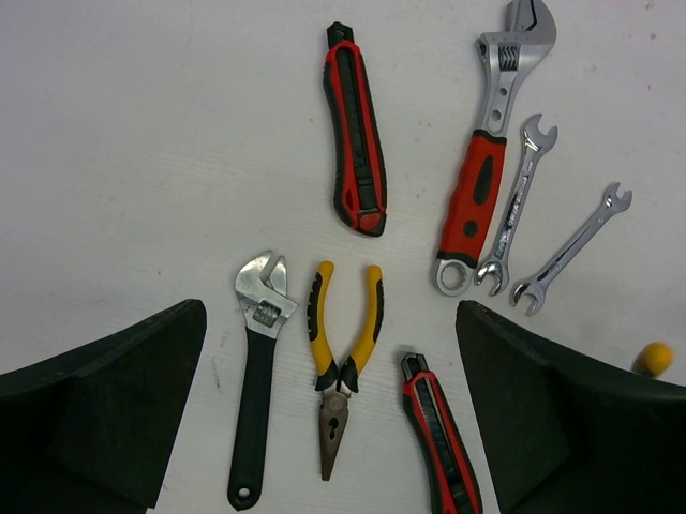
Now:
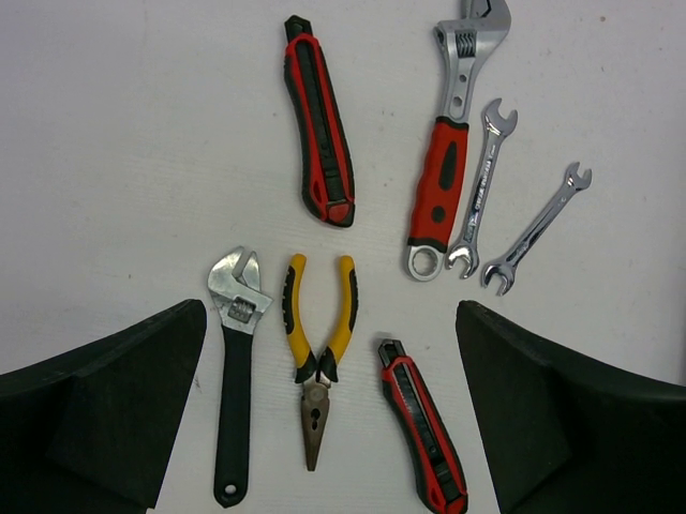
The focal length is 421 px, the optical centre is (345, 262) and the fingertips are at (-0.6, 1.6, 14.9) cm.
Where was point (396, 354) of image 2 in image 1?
[418, 369]
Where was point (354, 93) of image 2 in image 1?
[392, 102]
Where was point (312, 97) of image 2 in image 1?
[350, 104]
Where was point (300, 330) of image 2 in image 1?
[324, 337]
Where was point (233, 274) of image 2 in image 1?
[260, 277]
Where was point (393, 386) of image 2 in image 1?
[414, 400]
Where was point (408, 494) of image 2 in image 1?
[423, 511]
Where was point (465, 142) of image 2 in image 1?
[502, 157]
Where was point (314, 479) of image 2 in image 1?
[328, 488]
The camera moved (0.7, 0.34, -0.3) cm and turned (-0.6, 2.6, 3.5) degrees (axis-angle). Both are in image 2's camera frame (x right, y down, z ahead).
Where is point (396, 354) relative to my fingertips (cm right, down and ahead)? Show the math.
Same point in image 1: (418, 369)
Lens distortion: small
With the camera's turn undone = (418, 369) rotated by (0.6, -2.6, -3.5) degrees = (404, 360)
Shift in x = 404 - 396 = 8 px, too small to triangulate
Depth ≈ 32.5 cm
Right of the camera = (x - centre x) * depth / focal length = (396 - 345) * 32.5 / 421 = 3.9 cm
Down from the camera = (y - centre y) * depth / focal length = (354 - 262) * 32.5 / 421 = 7.1 cm
From the fingertips = (right, down, depth) - fingertips = (3.9, 7.1, 32.5) - (-0.6, 1.6, 14.9) = (4.5, 5.5, 17.6) cm
Between the fingers? no
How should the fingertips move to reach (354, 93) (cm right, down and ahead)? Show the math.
Same point in image 1: (392, 102)
Lens distortion: small
With the camera's turn undone = (392, 102) rotated by (0.6, -2.6, -3.5) degrees = (363, 96)
Shift in x = 363 - 354 = 9 px, too small to triangulate
Depth ≈ 33.2 cm
Right of the camera = (x - centre x) * depth / focal length = (354 - 345) * 33.2 / 421 = 0.7 cm
Down from the camera = (y - centre y) * depth / focal length = (93 - 262) * 33.2 / 421 = -13.3 cm
From the fingertips = (right, down, depth) - fingertips = (0.7, -13.3, 33.2) - (-0.6, 1.6, 14.9) = (1.3, -14.9, 18.3) cm
Between the fingers? no
